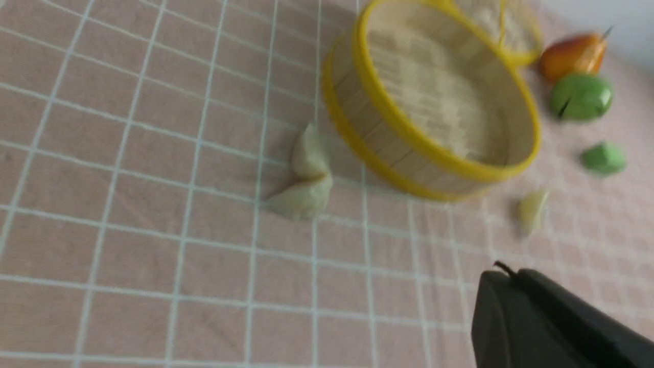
Which is closest to the camera between point (376, 306) and point (156, 329)? Point (156, 329).
Distance of point (386, 216) from camera < 30 inches? Yes.
What depth does the camera see point (139, 183) at? 12.7 inches.
Is point (129, 190) or is point (628, 255) the farther one from the camera? Point (628, 255).
